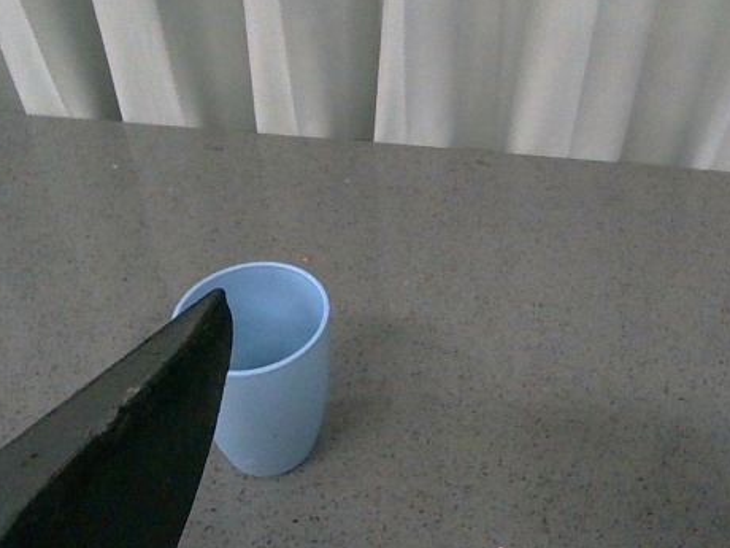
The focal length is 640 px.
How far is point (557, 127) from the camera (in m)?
0.648
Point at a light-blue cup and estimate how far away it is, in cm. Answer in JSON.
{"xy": [278, 377], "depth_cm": 29.3}
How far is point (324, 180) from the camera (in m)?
0.629
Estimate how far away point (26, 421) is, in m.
0.379
